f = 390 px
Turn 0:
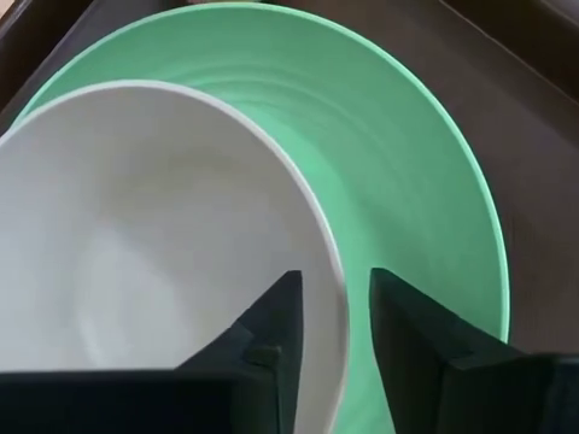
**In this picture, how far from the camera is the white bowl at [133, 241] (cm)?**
19.6 cm

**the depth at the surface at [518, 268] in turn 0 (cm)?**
16.8 cm

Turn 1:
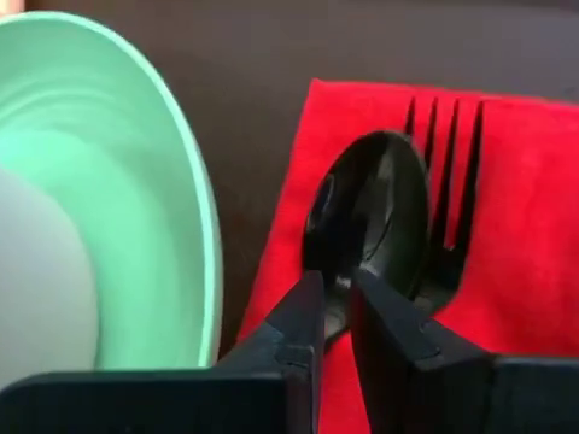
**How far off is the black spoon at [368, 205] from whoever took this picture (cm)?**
12.0 cm

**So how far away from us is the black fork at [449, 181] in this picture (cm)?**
12.2 cm

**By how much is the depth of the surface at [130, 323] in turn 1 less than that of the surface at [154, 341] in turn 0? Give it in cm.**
2.8 cm

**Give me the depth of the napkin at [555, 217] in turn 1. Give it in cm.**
10.9 cm

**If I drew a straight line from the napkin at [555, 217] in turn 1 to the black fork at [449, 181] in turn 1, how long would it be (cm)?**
3.1 cm

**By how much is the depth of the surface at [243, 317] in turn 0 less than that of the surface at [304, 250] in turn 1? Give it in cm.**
5.7 cm

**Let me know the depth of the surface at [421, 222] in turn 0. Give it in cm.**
16.3 cm

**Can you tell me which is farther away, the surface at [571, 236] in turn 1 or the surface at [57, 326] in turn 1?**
the surface at [57, 326] in turn 1

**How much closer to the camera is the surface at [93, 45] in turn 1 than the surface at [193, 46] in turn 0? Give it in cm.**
3.2 cm

